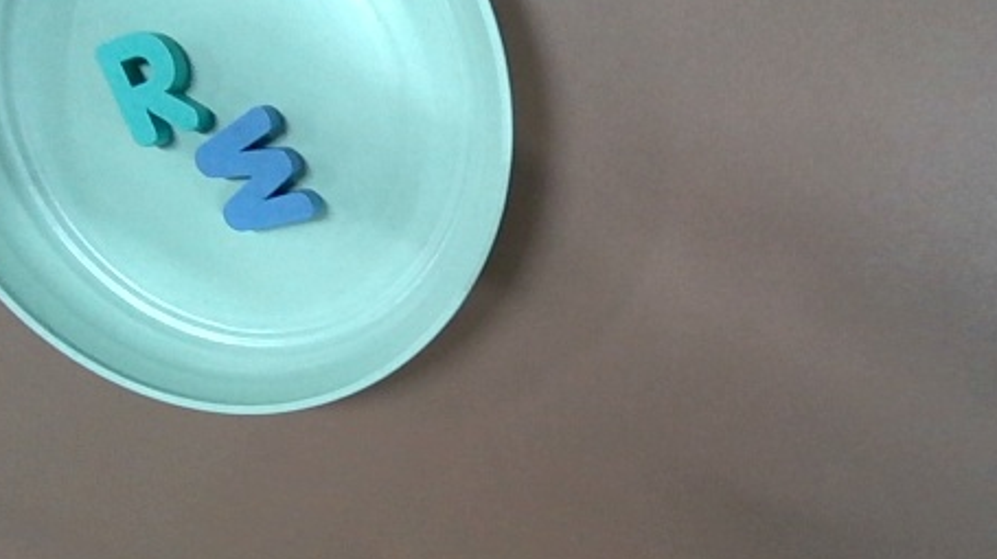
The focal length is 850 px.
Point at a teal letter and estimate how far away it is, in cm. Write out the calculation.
Position in the image: (147, 64)
Edge pixels: (132, 34), (173, 126)
Size in the image = √((173 - 132)² + (126 - 34)²) = 101 px
Real size ≈ 3.0 cm
Depth = focal length · real size / size in the image = 850 · 3.0 / 101 = 25.2 cm
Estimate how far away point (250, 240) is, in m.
0.294
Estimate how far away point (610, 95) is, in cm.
27.3
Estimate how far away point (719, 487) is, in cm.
31.7
